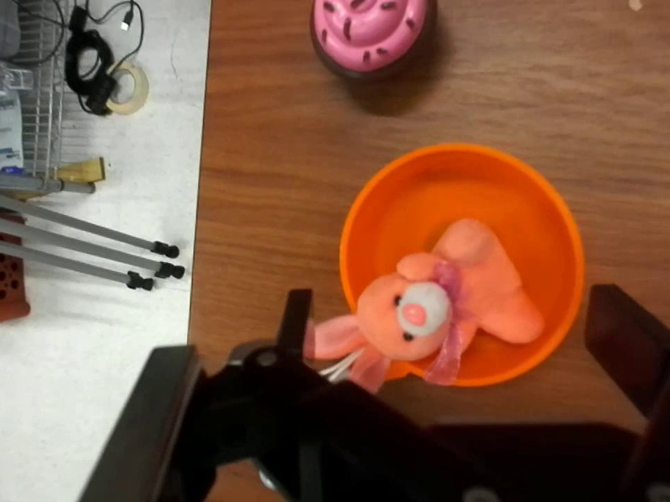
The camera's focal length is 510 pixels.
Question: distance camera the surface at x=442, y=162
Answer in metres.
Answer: roughly 0.196 m

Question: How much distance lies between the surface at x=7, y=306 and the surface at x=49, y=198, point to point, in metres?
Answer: roughly 0.271 m

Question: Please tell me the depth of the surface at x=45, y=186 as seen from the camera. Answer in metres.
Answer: roughly 1.110 m

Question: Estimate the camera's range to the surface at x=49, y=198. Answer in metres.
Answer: roughly 1.279 m

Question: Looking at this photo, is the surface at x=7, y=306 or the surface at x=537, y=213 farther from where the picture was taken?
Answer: the surface at x=7, y=306

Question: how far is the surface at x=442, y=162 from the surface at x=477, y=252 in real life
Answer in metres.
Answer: roughly 0.039 m

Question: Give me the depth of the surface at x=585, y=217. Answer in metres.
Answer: roughly 0.198 m

